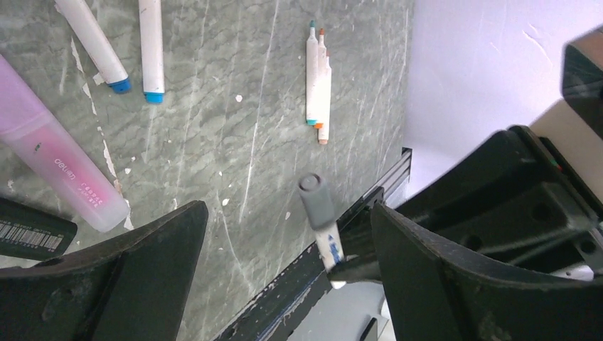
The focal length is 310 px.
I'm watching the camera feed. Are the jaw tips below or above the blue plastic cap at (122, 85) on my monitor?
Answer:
below
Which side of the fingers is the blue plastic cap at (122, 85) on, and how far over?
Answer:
10.2 centimetres left
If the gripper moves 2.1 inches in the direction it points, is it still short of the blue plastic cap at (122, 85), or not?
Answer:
yep
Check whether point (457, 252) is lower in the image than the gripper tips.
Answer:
yep
